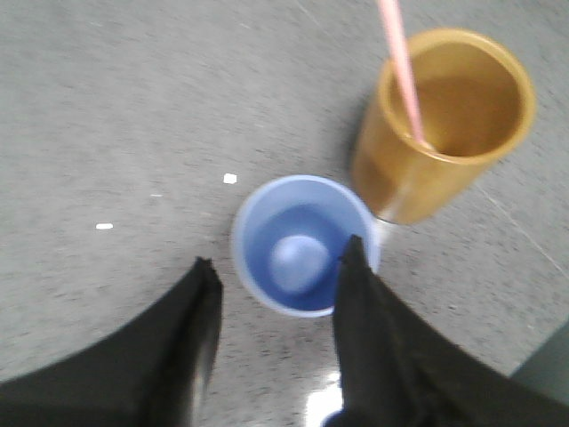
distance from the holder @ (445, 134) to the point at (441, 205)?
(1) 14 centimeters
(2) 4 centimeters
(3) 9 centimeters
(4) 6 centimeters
(4)
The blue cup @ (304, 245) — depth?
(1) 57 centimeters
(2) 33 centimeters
(2)
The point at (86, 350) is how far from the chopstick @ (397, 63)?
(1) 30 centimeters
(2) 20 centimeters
(2)
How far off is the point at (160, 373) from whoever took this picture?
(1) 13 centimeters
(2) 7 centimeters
(2)
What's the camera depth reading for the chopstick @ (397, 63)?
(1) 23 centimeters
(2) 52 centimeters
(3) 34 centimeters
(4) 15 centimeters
(1)
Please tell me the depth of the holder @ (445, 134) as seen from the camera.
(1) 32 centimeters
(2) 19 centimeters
(1)
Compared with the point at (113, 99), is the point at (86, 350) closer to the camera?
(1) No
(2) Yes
(2)
